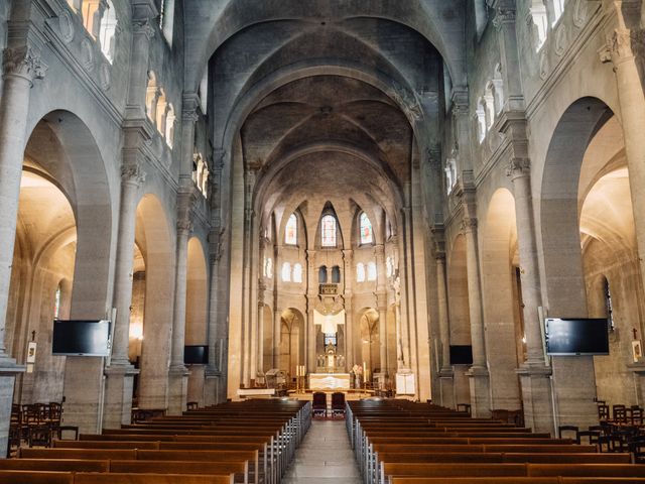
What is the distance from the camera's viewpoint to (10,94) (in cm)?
928

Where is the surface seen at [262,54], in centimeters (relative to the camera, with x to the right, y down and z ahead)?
(-268, -836, 2589)

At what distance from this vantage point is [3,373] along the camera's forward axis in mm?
8547

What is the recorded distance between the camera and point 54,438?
48.1 feet

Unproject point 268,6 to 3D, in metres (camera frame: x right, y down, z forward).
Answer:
(-2.14, -9.32, 22.92)

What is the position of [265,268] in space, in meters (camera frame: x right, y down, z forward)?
(-4.53, 2.13, 46.06)

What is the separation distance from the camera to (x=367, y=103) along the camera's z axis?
106ft

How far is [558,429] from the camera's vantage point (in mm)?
11977

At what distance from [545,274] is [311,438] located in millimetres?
9154

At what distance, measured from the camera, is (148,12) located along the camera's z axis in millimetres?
15750

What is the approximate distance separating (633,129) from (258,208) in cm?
3002

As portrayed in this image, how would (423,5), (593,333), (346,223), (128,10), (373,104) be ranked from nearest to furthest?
(593,333) < (128,10) < (423,5) < (373,104) < (346,223)

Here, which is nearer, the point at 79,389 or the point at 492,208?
the point at 79,389

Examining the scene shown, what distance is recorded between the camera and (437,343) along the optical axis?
24562 millimetres

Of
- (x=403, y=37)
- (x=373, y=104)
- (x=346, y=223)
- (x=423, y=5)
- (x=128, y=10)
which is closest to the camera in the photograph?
(x=128, y=10)

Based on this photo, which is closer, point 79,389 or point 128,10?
point 79,389

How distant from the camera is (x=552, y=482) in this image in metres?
5.41

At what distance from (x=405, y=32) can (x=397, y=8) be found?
119 inches

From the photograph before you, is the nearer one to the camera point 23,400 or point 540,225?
point 540,225

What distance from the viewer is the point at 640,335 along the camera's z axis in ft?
73.6

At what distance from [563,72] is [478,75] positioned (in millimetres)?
7604

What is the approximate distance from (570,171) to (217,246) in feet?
51.0

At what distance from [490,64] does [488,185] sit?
370 cm
